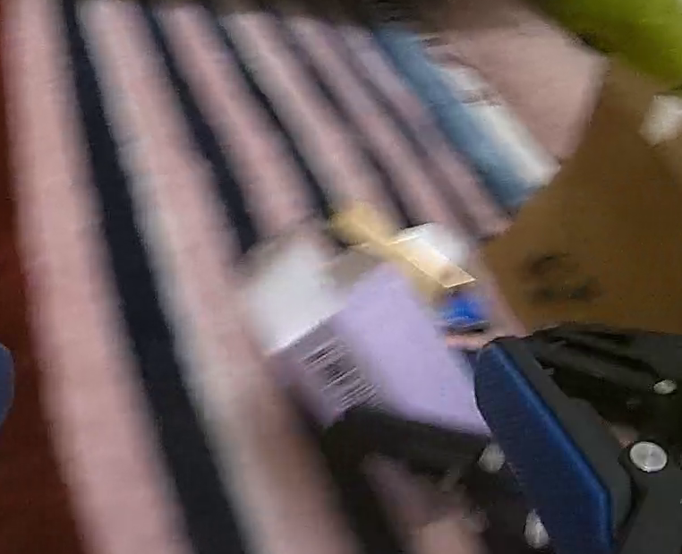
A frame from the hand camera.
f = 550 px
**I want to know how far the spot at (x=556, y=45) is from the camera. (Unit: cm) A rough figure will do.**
Its depth is about 67 cm.

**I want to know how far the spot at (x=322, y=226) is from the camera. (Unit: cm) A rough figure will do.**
Its depth is about 34 cm.

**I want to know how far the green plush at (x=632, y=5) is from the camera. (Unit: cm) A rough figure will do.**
Its depth is about 67 cm.

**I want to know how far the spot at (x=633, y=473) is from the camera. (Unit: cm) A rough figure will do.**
Its depth is about 8 cm.

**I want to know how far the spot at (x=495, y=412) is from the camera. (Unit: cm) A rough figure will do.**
Its depth is about 11 cm.

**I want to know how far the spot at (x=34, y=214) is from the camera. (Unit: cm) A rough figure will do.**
Its depth is about 23 cm.

